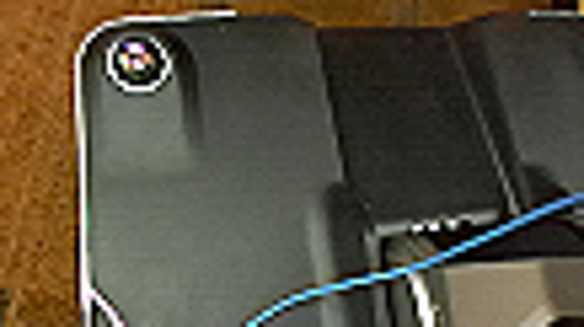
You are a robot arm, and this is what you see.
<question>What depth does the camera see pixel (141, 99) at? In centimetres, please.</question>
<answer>About 43.3 cm.</answer>
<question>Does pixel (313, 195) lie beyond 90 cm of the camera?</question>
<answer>No.</answer>
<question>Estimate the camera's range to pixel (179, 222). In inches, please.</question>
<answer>About 15.9 in.</answer>
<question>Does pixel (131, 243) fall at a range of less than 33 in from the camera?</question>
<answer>Yes.</answer>
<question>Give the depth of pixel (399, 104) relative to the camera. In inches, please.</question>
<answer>About 19.9 in.</answer>
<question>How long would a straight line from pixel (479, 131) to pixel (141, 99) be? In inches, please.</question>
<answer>About 13.5 in.</answer>
